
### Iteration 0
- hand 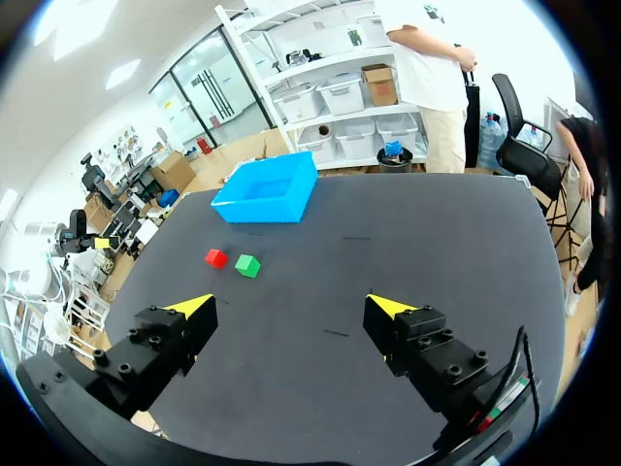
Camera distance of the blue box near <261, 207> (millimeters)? 414 mm
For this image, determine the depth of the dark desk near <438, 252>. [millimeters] 257 mm
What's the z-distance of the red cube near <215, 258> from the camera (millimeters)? 403 mm
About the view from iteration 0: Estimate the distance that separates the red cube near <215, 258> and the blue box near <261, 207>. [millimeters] 145 mm
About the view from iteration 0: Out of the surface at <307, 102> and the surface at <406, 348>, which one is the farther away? the surface at <307, 102>

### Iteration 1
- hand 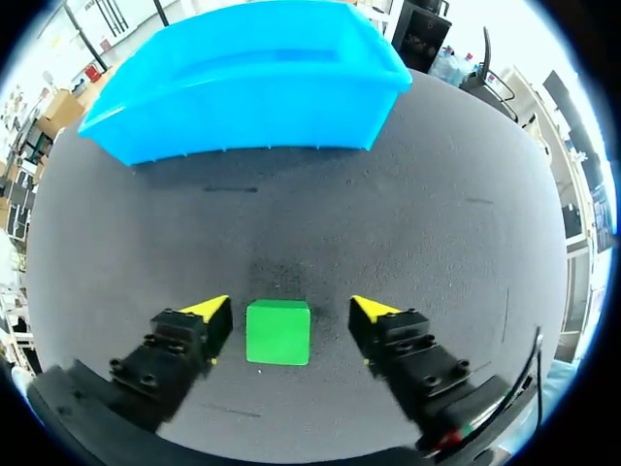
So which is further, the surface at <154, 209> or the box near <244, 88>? the surface at <154, 209>

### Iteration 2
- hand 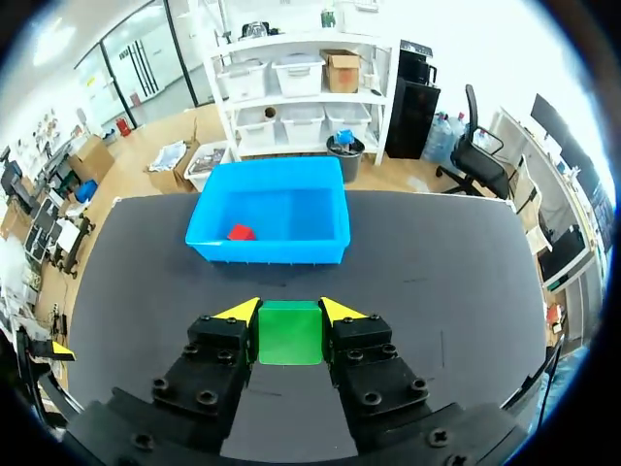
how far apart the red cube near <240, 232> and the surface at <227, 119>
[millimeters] 1249 mm
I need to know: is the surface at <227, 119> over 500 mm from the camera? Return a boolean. true
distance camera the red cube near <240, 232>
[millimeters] 303 mm
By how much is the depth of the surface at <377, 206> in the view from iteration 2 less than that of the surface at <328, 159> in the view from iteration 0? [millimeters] 1260 mm
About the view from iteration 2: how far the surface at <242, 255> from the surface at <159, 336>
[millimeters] 206 mm
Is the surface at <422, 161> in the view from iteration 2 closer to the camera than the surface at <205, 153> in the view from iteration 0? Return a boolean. true
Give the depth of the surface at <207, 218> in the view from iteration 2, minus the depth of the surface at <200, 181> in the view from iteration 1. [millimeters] 188 mm
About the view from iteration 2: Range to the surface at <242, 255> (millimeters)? 284 mm
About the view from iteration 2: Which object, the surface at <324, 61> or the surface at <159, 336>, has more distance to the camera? the surface at <324, 61>
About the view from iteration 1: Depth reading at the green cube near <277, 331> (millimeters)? 81 mm
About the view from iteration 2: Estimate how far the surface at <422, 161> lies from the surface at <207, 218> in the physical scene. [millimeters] 1771 mm
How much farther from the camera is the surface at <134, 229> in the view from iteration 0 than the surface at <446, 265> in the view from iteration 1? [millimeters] 2047 mm
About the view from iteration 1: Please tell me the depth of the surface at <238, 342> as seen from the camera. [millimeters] 106 mm
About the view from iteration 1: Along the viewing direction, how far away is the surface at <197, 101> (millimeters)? 85 mm
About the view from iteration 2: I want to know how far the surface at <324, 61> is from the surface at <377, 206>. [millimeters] 1013 mm
